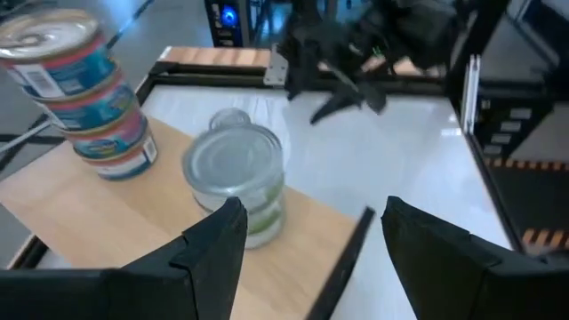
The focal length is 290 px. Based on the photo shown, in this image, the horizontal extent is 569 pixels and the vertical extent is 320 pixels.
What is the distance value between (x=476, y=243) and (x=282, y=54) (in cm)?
66.3

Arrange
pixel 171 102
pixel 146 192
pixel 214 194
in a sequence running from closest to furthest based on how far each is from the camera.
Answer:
1. pixel 214 194
2. pixel 146 192
3. pixel 171 102

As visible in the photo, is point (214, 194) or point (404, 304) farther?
point (404, 304)

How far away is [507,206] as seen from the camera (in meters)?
0.486

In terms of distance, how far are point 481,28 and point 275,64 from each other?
0.443 m

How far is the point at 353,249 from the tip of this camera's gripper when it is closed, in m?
0.155

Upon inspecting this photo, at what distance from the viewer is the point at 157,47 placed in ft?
7.758

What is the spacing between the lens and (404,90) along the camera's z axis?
678 mm

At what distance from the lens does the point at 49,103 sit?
25.5cm

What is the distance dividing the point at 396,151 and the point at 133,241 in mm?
481

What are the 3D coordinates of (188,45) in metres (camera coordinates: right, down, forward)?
(-0.815, -0.972, 2.374)

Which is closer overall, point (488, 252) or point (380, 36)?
point (488, 252)

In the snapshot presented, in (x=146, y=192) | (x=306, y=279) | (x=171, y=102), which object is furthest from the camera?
(x=171, y=102)

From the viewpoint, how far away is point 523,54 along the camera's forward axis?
226.5 centimetres

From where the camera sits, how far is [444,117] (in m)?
0.637

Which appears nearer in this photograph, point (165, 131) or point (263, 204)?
point (263, 204)

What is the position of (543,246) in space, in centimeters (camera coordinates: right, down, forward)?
(115.3, 37.6, 128.1)

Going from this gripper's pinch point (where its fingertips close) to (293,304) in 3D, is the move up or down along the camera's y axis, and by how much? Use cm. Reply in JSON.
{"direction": "down", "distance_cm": 10.4}

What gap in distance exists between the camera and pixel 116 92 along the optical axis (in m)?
0.283

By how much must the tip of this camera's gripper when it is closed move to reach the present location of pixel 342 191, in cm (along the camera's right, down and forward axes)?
(8.8, 3.2, 40.3)

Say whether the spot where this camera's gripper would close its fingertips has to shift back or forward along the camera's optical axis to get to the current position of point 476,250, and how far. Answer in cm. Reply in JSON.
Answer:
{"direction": "back", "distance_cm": 4.5}

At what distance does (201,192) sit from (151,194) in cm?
13.9

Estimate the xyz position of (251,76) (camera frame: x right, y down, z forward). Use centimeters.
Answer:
(-9.1, -21.9, 72.5)

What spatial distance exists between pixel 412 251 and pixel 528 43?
3.194 meters

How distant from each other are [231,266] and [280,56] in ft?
2.408

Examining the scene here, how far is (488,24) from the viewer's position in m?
0.542

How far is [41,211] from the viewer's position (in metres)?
0.313
